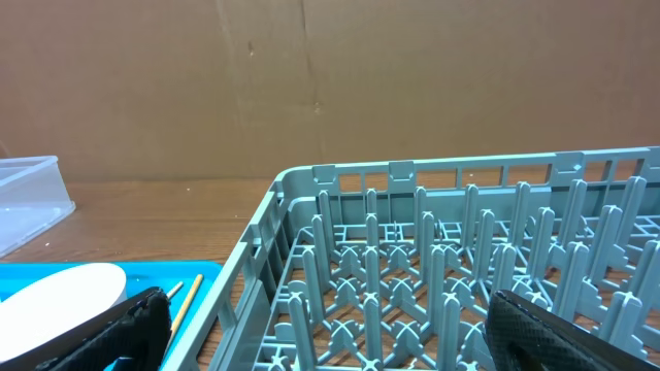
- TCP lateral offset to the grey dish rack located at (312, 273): 1.3 cm left
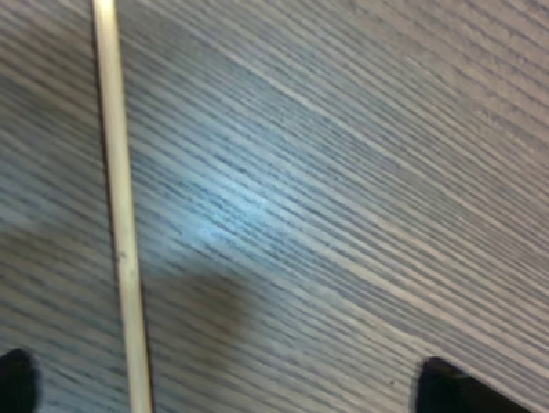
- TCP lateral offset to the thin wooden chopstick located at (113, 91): 3.5 cm left
